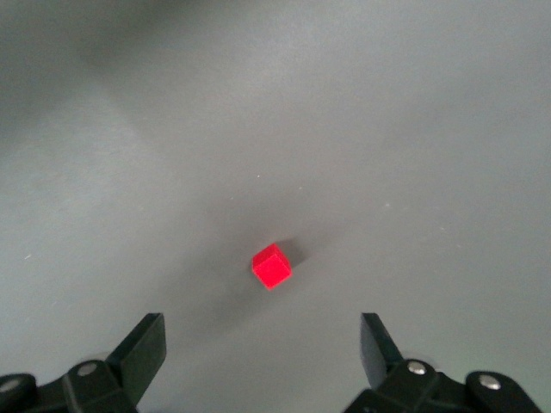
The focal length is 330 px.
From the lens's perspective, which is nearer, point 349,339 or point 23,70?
point 23,70

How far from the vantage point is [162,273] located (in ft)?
1.426

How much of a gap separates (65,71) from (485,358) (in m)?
0.690

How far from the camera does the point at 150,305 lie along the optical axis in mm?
447

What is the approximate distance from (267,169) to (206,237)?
117mm

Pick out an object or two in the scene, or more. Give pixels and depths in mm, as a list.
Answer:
- sharp-edged red cube (270, 267): 402 mm

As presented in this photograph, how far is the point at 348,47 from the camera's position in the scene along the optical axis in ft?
1.221

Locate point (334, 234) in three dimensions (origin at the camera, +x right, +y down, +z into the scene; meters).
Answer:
(0.074, 0.035, 0.436)

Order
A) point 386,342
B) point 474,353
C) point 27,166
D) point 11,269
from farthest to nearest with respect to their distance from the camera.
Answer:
point 474,353, point 11,269, point 27,166, point 386,342

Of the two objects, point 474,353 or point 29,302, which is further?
point 474,353

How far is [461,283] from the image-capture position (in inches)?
18.48

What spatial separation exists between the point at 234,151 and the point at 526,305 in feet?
1.568

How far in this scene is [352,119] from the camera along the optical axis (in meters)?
0.395

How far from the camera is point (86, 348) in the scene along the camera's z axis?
1.508ft

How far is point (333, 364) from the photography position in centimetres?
49.6

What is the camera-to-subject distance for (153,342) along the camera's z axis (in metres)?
0.140

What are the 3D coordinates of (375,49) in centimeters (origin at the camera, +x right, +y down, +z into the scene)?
(11.1, -17.9, 37.5)

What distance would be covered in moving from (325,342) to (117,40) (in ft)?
1.529
